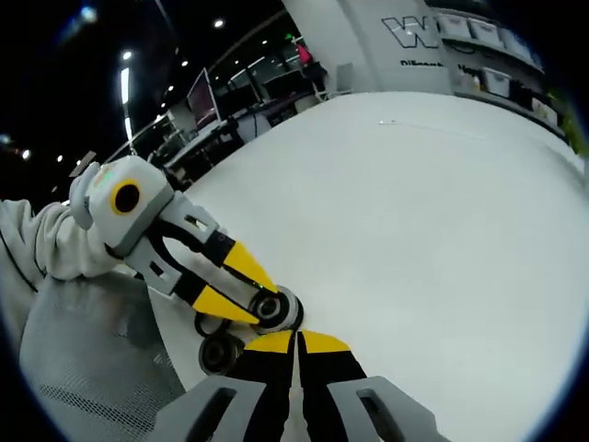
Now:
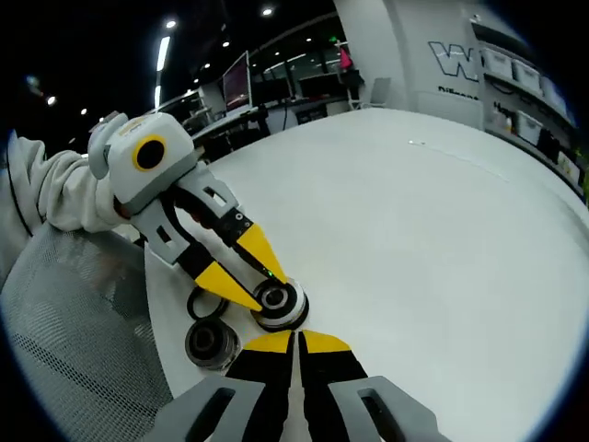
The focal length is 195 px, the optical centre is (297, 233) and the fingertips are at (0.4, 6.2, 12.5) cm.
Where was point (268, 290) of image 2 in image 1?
[261, 301]
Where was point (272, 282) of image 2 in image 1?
[264, 293]
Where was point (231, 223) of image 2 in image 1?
[215, 245]
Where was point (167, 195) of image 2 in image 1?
[153, 230]
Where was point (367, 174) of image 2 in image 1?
[341, 164]
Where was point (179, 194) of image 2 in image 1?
[163, 227]
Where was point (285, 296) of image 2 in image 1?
[278, 304]
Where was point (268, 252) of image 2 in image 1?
[254, 267]
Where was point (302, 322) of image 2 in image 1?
[300, 324]
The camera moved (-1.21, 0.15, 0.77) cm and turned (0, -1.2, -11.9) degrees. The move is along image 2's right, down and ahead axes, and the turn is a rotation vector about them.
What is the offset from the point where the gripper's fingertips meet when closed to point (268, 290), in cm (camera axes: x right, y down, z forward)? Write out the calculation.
Match in image 1: (261, 301)
Lens distortion: too large to triangulate
Depth: about 13.9 cm
Right of the camera = (x - centre x) * depth / focal length = (268 - 297) * 13.9 / 195 = -2.1 cm
Down from the camera = (y - centre y) * depth / focal length = (290 - 233) * 13.9 / 195 = 4.1 cm
Offset = (right, down, depth) - fingertips = (-2.1, 4.1, 13.9) - (0.4, 6.2, 12.5) = (-2.5, -2.1, 1.4) cm
Is that point where the fingertips would close? no
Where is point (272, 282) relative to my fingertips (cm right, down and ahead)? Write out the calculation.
Match in image 1: (264, 293)
Lens distortion: too large to triangulate
Depth: about 14.3 cm
Right of the camera = (x - centre x) * depth / focal length = (272 - 297) * 14.3 / 195 = -1.8 cm
Down from the camera = (y - centre y) * depth / focal length = (282 - 233) * 14.3 / 195 = 3.6 cm
Offset = (right, down, depth) - fingertips = (-1.8, 3.6, 14.3) - (0.4, 6.2, 12.5) = (-2.2, -2.6, 1.8) cm
Is that point where the fingertips would close? no
